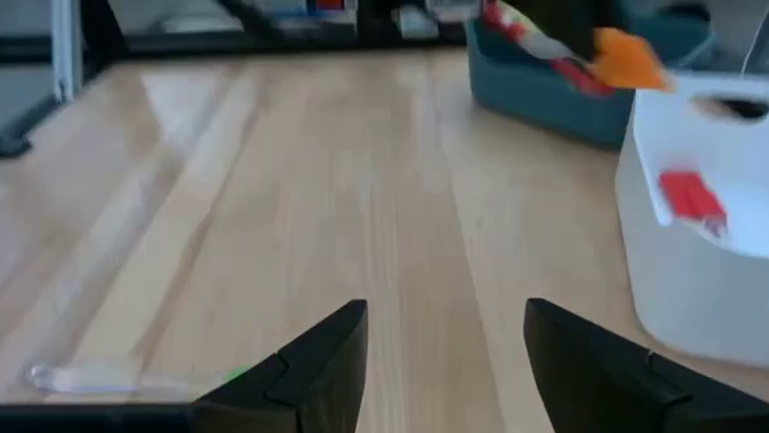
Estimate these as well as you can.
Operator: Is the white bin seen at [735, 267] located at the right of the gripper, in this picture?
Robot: yes
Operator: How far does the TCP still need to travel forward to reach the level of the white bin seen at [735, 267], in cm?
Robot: 6.1 cm
